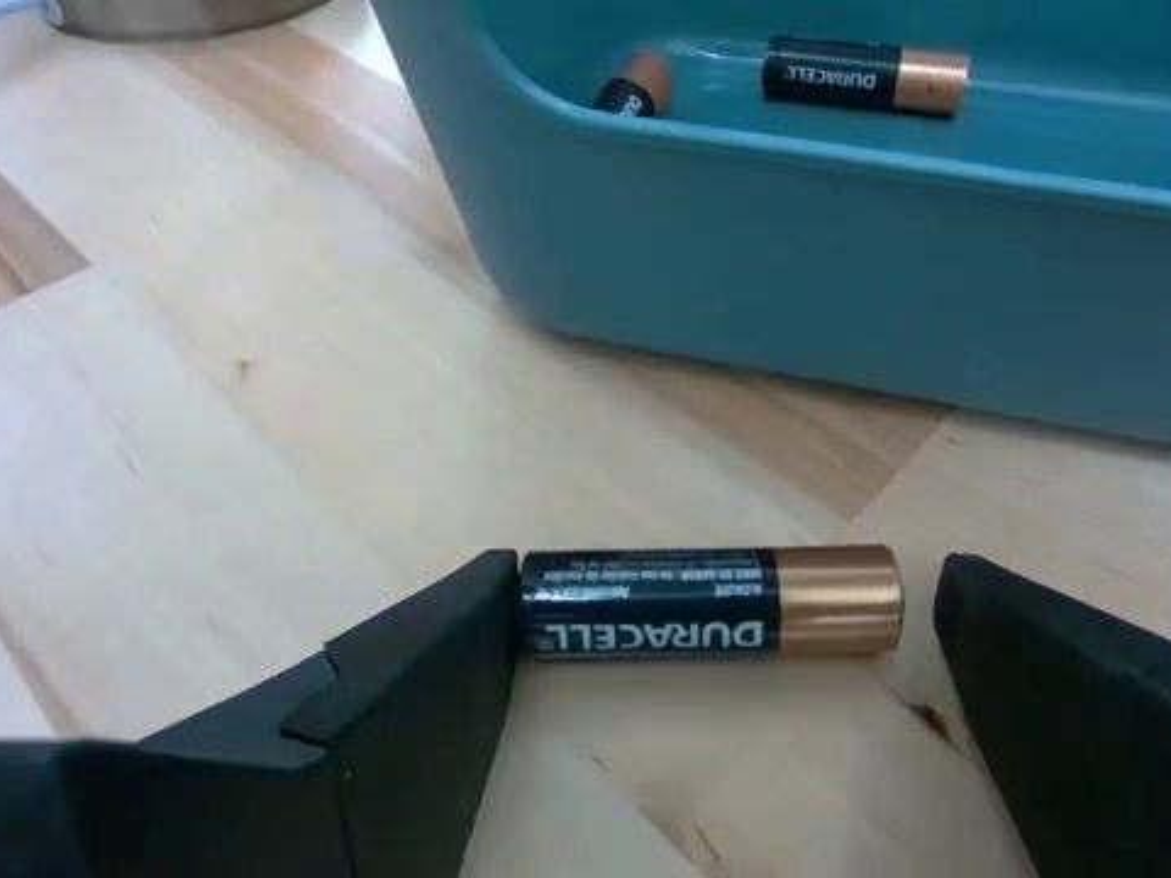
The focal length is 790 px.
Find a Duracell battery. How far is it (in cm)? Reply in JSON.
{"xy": [664, 601], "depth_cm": 9.7}
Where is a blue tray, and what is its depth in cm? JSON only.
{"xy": [1120, 257], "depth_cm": 9.5}
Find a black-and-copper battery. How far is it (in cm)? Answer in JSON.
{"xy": [637, 89], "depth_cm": 16.4}
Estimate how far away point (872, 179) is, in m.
0.094
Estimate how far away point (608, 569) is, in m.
0.099
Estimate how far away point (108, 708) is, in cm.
9.5
